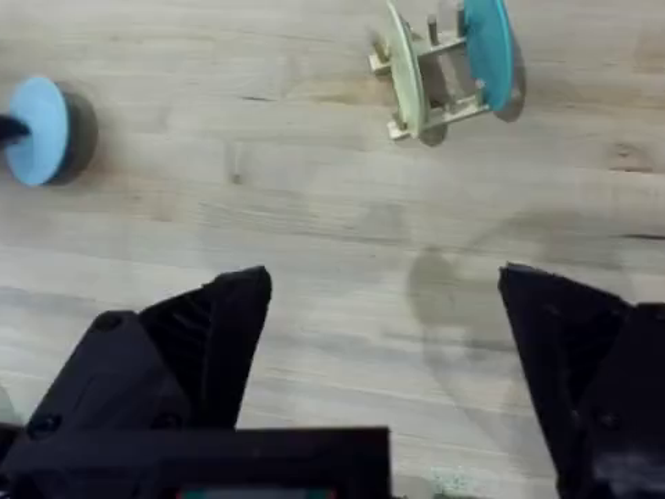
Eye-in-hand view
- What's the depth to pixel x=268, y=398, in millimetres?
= 528
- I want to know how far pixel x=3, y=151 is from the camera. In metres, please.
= 0.603
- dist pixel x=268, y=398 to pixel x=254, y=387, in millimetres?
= 18
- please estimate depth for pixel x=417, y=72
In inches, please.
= 14.6
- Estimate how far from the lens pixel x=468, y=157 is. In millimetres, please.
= 475
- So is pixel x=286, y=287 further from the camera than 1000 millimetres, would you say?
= Nope
